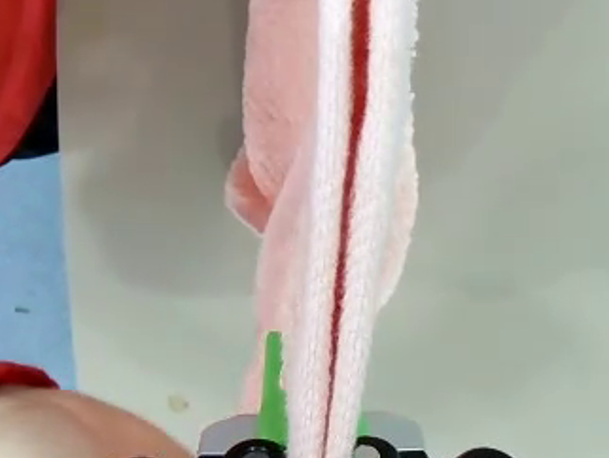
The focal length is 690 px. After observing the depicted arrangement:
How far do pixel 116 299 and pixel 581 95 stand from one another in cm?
41.4

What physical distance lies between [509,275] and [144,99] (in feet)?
1.036

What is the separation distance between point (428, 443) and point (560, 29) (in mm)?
350

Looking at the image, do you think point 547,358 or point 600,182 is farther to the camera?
point 547,358

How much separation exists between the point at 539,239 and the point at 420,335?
0.120 m

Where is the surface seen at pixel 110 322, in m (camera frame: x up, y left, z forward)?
(-0.084, 0.171, 0.590)

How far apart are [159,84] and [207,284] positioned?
0.167m

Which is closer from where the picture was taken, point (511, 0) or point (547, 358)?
point (511, 0)

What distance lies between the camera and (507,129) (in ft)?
1.572

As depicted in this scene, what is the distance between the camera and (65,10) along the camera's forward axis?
522 millimetres

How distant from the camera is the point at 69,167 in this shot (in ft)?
1.833

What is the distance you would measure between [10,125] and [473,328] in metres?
0.429

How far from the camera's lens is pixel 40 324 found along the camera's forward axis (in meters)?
1.698

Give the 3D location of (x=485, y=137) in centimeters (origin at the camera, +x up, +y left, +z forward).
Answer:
(6.6, -13.1, 48.4)

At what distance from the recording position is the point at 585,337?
1.667 feet

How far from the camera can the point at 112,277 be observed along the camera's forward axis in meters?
0.577

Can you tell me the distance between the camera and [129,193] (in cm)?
55.2

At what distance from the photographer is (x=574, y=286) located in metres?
0.499

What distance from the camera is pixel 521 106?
0.473 meters

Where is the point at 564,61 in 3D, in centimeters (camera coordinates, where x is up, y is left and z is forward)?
(11.8, -18.6, 45.8)
